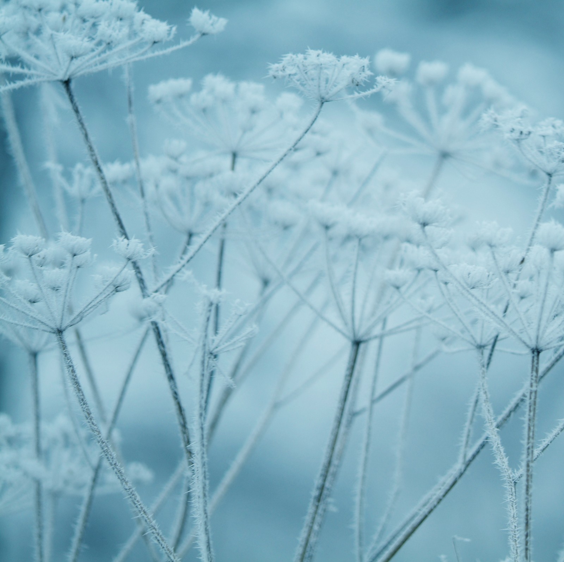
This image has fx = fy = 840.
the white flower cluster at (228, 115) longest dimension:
72 millimeters
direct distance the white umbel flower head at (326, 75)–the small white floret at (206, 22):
58 millimeters
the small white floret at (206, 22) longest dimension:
14 millimeters
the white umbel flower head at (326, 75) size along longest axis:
44 millimeters
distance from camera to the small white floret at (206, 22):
337 millimeters
